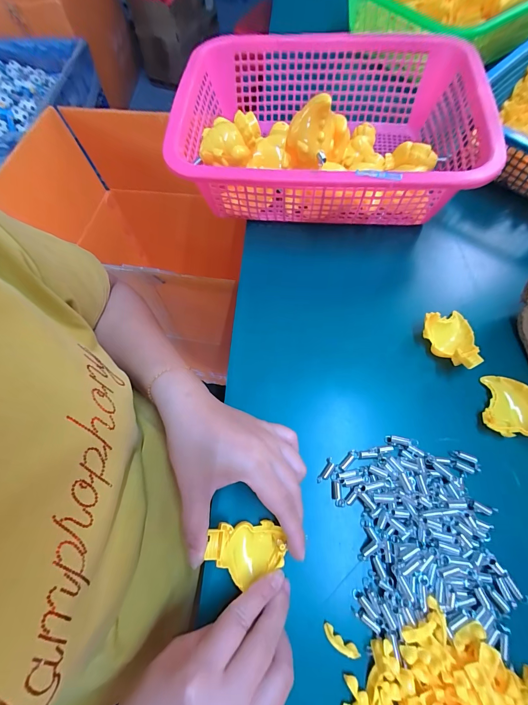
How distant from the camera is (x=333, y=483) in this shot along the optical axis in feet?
0.877

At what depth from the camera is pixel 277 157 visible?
0.365 m

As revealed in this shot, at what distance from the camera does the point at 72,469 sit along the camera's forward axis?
0.187 meters

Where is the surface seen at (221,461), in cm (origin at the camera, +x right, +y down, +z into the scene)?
(-3.2, 8.5, 22.4)

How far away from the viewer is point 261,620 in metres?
0.199

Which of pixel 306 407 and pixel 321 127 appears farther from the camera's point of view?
pixel 306 407

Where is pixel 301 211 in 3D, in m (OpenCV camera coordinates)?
(0.045, -0.167, 0.372)

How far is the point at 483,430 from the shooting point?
0.282 m

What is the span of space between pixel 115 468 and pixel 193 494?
2.37 inches

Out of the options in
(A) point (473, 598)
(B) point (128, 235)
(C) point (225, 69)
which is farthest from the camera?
(B) point (128, 235)

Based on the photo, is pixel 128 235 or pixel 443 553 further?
pixel 128 235

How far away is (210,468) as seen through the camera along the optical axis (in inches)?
8.86

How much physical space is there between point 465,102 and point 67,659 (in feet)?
2.169

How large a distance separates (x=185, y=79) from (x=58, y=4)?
1374 millimetres

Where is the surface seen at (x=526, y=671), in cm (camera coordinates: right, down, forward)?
(19.1, 23.3, 20.3)

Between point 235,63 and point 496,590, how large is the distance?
0.651 metres

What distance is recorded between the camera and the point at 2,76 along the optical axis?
4.060 ft

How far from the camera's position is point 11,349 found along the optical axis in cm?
17.7

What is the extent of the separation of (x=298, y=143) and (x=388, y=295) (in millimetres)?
228

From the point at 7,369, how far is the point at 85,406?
0.048 metres

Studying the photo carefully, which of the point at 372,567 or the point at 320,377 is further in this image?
the point at 320,377

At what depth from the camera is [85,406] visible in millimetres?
201

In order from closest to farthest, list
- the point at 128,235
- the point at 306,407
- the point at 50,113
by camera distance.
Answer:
1. the point at 306,407
2. the point at 50,113
3. the point at 128,235
